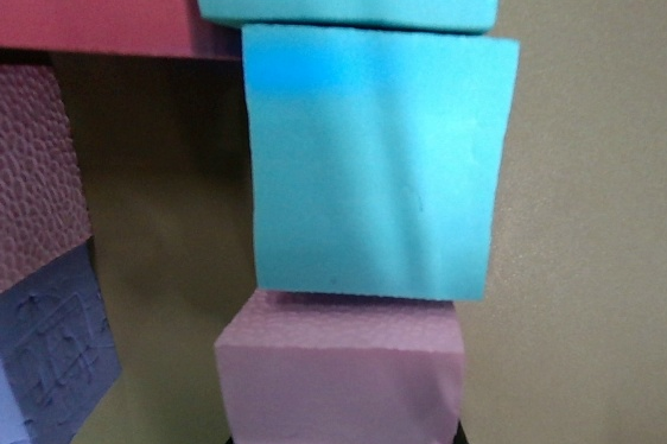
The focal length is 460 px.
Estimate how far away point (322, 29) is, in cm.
9.4
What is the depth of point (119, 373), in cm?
19.4
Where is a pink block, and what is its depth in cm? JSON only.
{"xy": [344, 407], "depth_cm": 11.3}
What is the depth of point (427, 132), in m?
0.102
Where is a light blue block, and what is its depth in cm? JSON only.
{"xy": [374, 170], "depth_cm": 10.5}
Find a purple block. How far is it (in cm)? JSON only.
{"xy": [54, 372], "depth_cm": 15.1}
